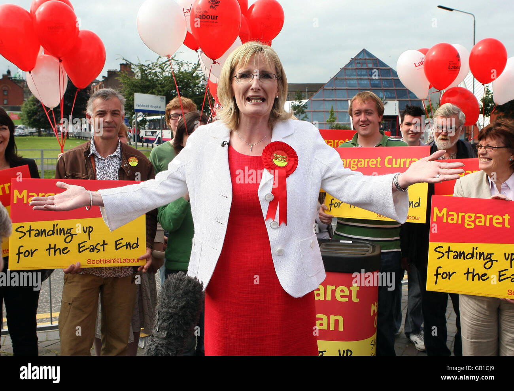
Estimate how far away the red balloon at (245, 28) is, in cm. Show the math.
Endpoints: (241, 14), (246, 42)
True size ~ 38.1 cm
Size in the image = sqrt((246 - 241)**2 + (42 - 14)**2) = 28 px
Focal length ~ 400 px
Distance = focal length * true size / size in the image = 400 * 38.1 / 28 = 544.3 cm
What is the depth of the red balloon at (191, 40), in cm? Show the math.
Endpoints: (185, 37), (199, 48)
True size ~ 24.5 cm
Size in the image = sqrt((199 - 185)**2 + (48 - 37)**2) = 18 px
Distance = focal length * true size / size in the image = 400 * 24.5 / 18 = 544.4 cm
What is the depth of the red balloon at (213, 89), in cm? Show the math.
Endpoints: (208, 80), (216, 99)
True size ~ 30.5 cm
Size in the image = sqrt((216 - 208)**2 + (99 - 80)**2) = 21 px
Distance = focal length * true size / size in the image = 400 * 30.5 / 21 = 581.0 cm
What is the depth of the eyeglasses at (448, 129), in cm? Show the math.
Endpoints: (433, 127), (463, 129)
True size ~ 30.0 cm
Size in the image = sqrt((463 - 433)**2 + (129 - 127)**2) = 30 px
Distance = focal length * true size / size in the image = 400 * 30.0 / 30 = 400.0 cm
